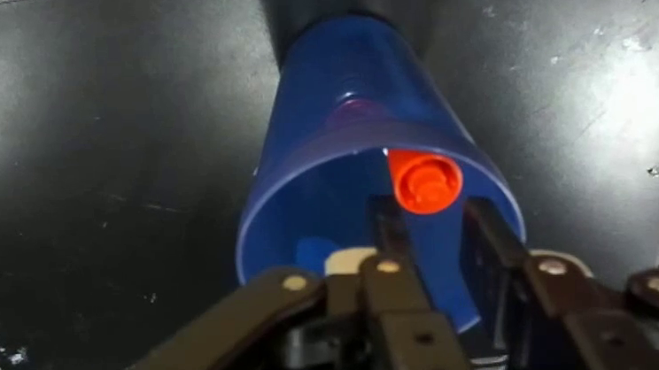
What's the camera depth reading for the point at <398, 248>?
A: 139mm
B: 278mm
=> A
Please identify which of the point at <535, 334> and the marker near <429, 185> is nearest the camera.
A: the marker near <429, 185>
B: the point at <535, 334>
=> B
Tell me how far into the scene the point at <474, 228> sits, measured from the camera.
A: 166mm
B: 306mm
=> A
